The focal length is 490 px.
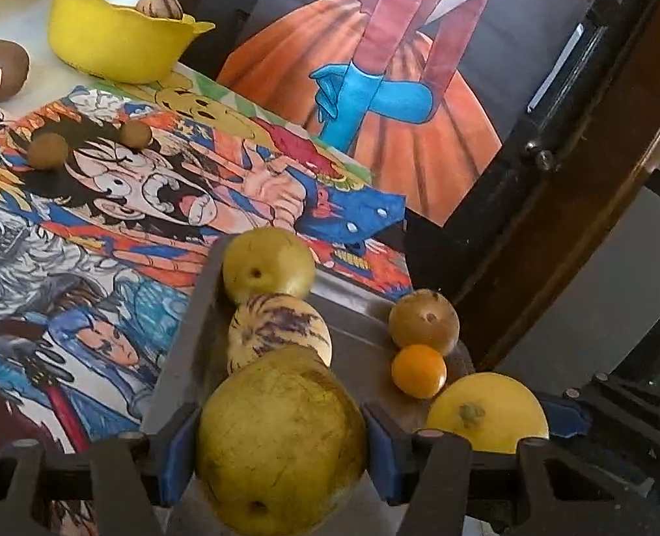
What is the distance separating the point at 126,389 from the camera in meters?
0.18

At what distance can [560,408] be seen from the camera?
0.21 metres

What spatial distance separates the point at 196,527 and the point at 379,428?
88 millimetres

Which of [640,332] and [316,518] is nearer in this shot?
[316,518]

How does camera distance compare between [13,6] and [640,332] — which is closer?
[13,6]

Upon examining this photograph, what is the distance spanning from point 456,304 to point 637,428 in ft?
3.26

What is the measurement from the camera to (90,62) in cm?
45.2

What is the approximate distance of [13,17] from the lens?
1.393ft

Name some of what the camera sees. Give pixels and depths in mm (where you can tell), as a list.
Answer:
- striped melon (280, 334)
- green-yellow pear (281, 447): 113 mm

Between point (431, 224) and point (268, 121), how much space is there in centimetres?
54.4

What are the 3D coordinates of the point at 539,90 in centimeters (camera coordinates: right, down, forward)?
(47.0, -39.6, 94.9)

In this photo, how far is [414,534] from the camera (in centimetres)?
6.6

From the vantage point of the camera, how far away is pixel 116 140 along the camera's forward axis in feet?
1.26

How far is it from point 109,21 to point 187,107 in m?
0.16

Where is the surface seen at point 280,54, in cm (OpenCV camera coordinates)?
(-8.6, -41.0, 85.9)

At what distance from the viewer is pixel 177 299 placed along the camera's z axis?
10.13 inches

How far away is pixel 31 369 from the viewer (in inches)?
6.18

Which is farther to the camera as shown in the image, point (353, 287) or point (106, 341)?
point (353, 287)
